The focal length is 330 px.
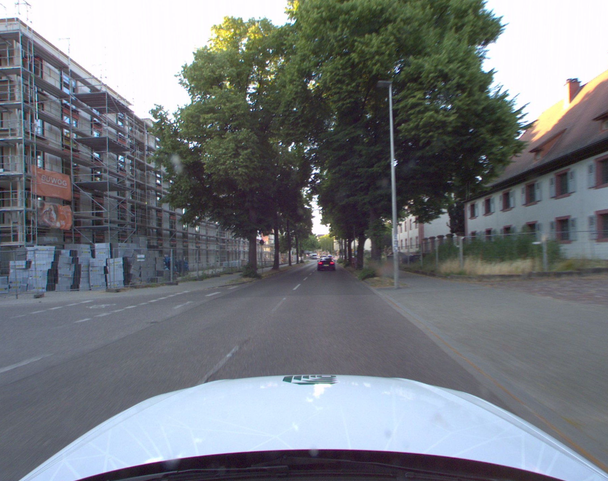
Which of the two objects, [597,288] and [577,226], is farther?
[577,226]

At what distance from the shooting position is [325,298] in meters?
10.9

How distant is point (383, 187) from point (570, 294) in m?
10.4

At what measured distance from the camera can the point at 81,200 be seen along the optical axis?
2499 cm

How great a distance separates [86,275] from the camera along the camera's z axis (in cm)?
2010

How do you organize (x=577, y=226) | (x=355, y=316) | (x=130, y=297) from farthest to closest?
(x=577, y=226) → (x=130, y=297) → (x=355, y=316)

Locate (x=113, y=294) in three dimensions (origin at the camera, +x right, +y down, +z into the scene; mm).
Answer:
(-8422, 2367, 14328)

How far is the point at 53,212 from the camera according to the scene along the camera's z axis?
2089 centimetres

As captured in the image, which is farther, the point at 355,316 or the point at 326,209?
the point at 326,209

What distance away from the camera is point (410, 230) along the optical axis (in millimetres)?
59253

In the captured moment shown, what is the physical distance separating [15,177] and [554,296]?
26531mm

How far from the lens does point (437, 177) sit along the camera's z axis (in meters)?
18.8

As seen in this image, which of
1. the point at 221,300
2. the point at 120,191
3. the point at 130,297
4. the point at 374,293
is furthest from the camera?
the point at 120,191

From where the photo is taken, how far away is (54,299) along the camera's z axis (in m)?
13.2

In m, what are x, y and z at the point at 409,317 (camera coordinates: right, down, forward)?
(2.40, 1.73, 7.33)

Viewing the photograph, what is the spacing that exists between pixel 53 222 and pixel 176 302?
14939 mm

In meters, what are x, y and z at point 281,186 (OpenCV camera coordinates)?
(-2.33, -5.26, 32.88)

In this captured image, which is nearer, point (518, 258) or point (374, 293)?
point (374, 293)

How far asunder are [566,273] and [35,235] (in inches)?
1066

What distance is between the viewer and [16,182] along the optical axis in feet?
66.1

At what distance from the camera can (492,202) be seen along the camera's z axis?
2980cm

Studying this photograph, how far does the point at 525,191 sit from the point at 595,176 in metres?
6.46

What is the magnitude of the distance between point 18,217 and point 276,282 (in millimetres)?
16043
